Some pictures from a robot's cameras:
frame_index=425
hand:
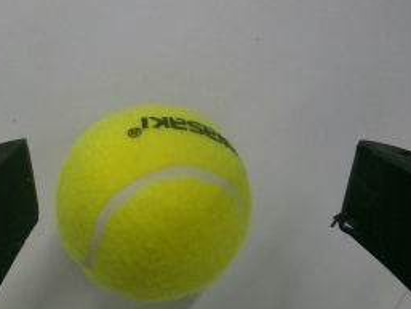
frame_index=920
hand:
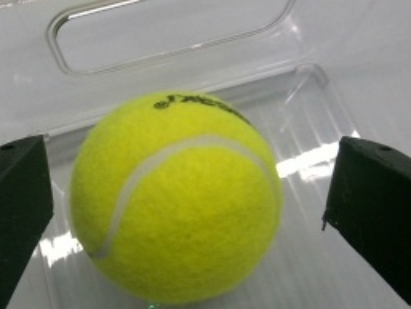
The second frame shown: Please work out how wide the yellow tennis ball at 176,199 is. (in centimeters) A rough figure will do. 6
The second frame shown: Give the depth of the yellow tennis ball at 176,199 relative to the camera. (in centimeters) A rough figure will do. 8
